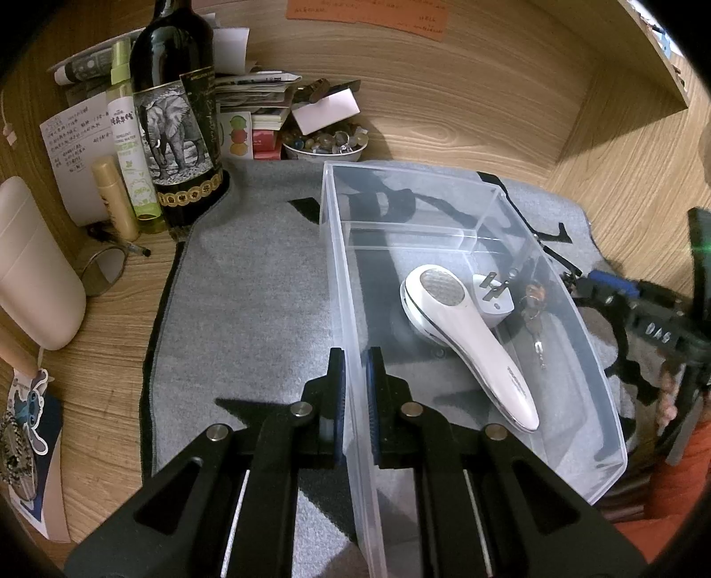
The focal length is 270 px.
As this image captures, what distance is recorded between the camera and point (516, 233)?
199 mm

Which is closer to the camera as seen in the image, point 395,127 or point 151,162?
point 151,162

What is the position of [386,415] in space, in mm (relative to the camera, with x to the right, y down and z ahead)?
(10, 39, 77)

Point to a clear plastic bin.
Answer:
(577, 356)

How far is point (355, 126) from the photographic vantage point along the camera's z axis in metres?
0.315

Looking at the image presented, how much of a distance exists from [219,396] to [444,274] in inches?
6.88

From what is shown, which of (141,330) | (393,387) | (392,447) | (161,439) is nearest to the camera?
(392,447)

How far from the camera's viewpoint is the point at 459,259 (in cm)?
25.7

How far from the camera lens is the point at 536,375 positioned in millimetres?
176

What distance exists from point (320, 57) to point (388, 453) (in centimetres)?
39.7

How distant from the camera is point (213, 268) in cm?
20.6

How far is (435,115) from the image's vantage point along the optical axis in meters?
0.344

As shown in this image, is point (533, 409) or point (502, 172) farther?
point (502, 172)

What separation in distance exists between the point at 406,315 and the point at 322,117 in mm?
236

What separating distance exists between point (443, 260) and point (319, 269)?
0.118m

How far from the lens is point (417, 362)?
18.6 cm

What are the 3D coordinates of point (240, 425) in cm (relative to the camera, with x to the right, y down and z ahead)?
(-7.0, 8.3, 14.0)

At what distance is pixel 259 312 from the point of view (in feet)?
0.626
